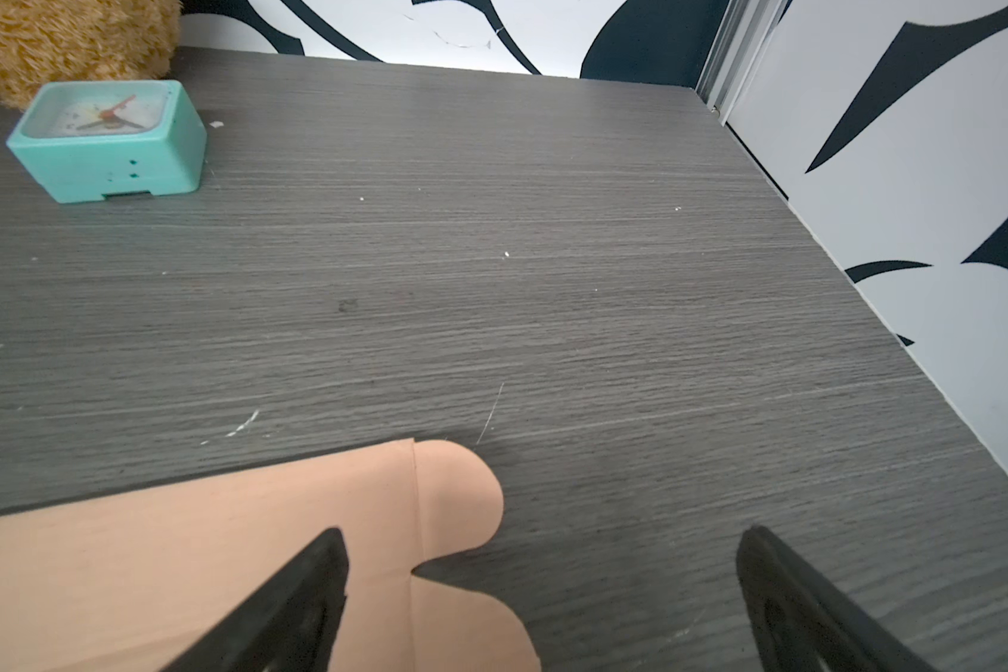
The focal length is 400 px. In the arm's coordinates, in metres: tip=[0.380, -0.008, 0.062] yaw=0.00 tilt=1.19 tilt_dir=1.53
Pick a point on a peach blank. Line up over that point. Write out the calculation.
Peach blank: at (185, 563)
Going straight down, the gripper lands at: (526, 590)
Offset right in the image: about -0.107 m
Offset up in the image: about 0.005 m
Image right, in the arm's axes = (cos(yaw), sin(yaw)) = (cos(0.00), sin(0.00)) = (1.000, 0.000)
Image up, in the arm's axes = (-sin(yaw), cos(yaw)) = (0.000, 1.000)
Move = offset right * image right + offset up * image up = -0.107 * (1.000, 0.000) + 0.005 * (0.000, 1.000) = (-0.107, 0.005) m
Goal = tip + move = (0.380, -0.008) + (-0.107, 0.005) = (0.273, -0.003) m
Distance to move = sqrt((-0.107)^2 + 0.005^2) = 0.107 m
Lined up already (within 0.02 m)? 0.107 >= 0.02, so no
